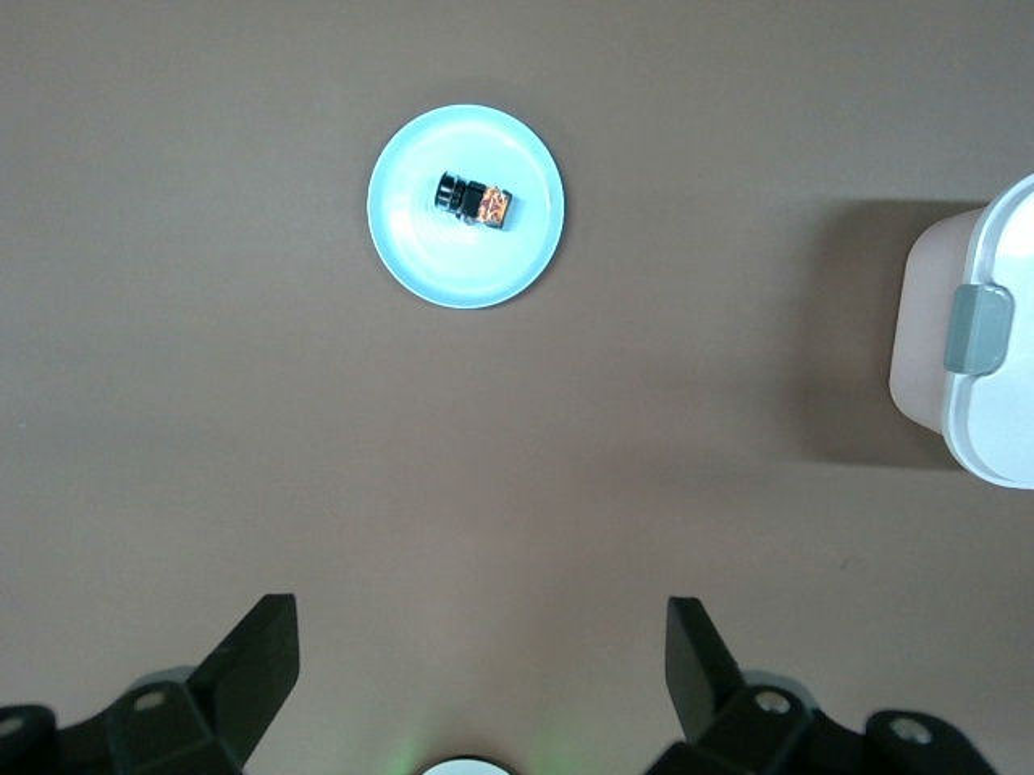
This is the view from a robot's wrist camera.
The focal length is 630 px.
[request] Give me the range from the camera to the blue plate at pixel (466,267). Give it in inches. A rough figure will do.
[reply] around 24 in
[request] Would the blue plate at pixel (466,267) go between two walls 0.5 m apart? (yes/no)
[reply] yes
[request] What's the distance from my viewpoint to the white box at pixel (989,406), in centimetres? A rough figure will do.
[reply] around 46 cm
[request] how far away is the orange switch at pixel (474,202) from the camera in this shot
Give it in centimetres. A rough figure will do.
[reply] around 57 cm
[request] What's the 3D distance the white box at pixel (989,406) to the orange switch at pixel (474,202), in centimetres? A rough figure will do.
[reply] around 45 cm
